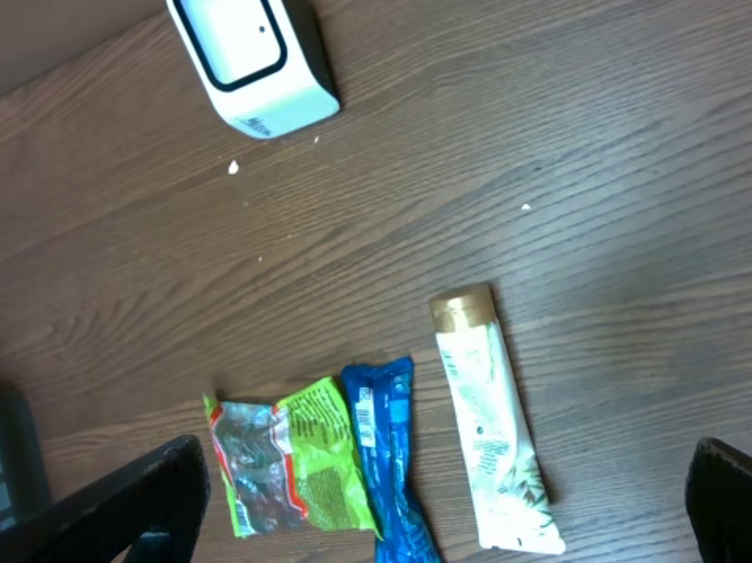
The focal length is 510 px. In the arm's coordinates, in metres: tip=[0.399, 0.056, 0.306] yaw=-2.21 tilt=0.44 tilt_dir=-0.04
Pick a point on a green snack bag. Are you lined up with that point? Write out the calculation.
Green snack bag: at (286, 455)
Going straight down, the gripper lands at: (550, 297)
Gap right in the image ≈ -0.232 m
Gap up in the image ≈ -0.151 m
Image right, in the arm's axes = (cos(yaw), sin(yaw)) = (cos(-2.21), sin(-2.21)) = (-0.597, -0.803)
Image up, in the arm's axes = (-sin(yaw), cos(yaw)) = (0.803, -0.597)
Move = gap right · image right + gap up · image up = -0.232 · (-0.597, -0.803) + (-0.151) · (0.803, -0.597) = (0.017, 0.276) m
Goal = tip + move = (0.399, 0.056) + (0.017, 0.276) = (0.416, 0.332) m
Distance to move = √(0.017² + 0.276²) = 0.277 m
Lined up (within 0.02 m)? 0.277 ≥ 0.02, so no
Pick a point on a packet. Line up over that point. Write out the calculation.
Packet: at (517, 526)
Going straight down, the gripper lands at: (550, 297)
Gap right in the image ≈ -0.020 m
Gap up in the image ≈ -0.172 m
Image right, in the arm's axes = (cos(yaw), sin(yaw)) = (cos(-2.21), sin(-2.21)) = (-0.597, -0.803)
Image up, in the arm's axes = (-sin(yaw), cos(yaw)) = (0.803, -0.597)
Move = gap right · image right + gap up · image up = -0.020 · (-0.597, -0.803) + (-0.172) · (0.803, -0.597) = (-0.126, 0.119) m
Goal = tip + move = (0.399, 0.056) + (-0.126, 0.119) = (0.273, 0.175) m
Distance to move = √((-0.126)² + 0.119²) = 0.173 m
Lined up already (within 0.02 m)? 0.173 ≥ 0.02, so no
